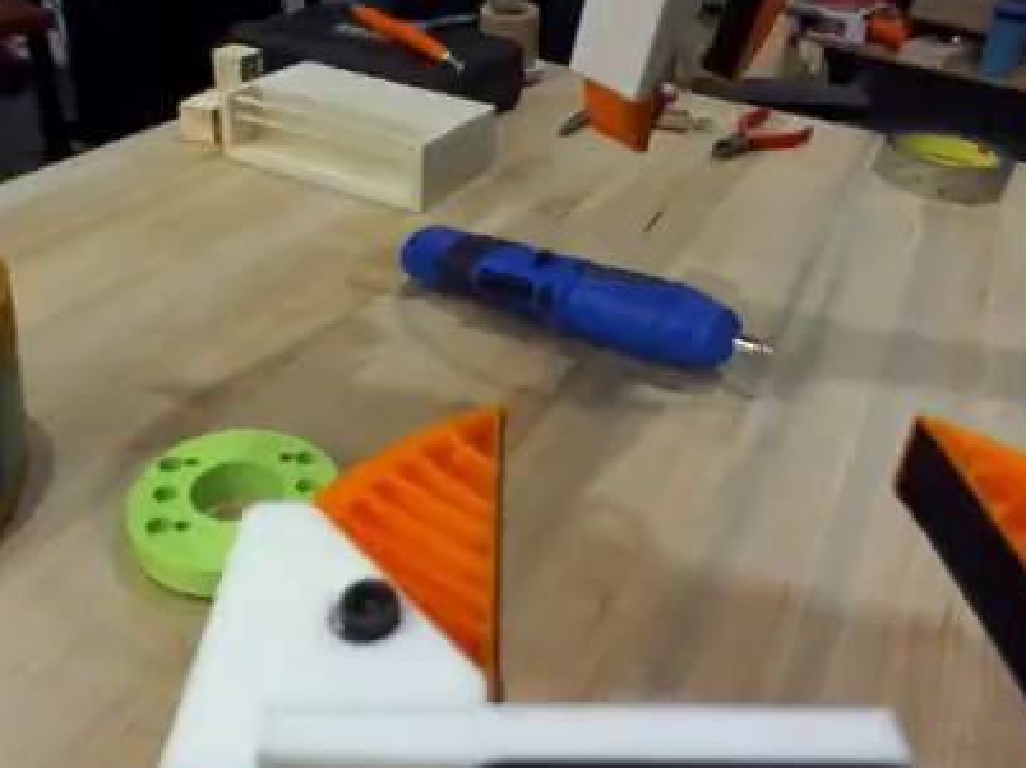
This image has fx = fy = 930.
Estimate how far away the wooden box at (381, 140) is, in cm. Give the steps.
True size ≈ 21.5 cm
Edges: (224, 103), (487, 166)
Apparent size = √((487 − 224)² + (166 − 103)²) = 270 px
Depth = focal length × true size / apparent size = 930 × 21.5 / 270 = 74.1 cm
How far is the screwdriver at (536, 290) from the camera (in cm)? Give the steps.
True size ≈ 22.2 cm
Edges: (402, 257), (768, 348)
Apparent size = √((768 − 402)² + (348 − 257)²) = 377 px
Depth = focal length × true size / apparent size = 930 × 22.2 / 377 = 54.8 cm
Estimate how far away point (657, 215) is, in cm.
70.4
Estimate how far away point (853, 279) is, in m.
0.636
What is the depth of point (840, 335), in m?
0.570
